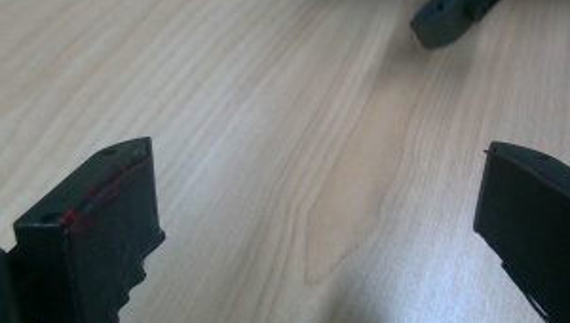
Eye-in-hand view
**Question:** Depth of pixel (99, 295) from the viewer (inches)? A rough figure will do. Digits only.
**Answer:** 3

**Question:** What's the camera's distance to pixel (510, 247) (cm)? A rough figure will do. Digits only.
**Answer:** 9

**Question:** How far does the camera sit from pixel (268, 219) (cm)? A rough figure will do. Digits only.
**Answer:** 14

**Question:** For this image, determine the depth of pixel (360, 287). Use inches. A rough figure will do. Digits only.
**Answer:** 5

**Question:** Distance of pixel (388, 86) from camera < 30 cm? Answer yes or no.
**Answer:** yes

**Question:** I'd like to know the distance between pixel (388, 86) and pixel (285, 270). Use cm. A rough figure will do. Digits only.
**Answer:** 10

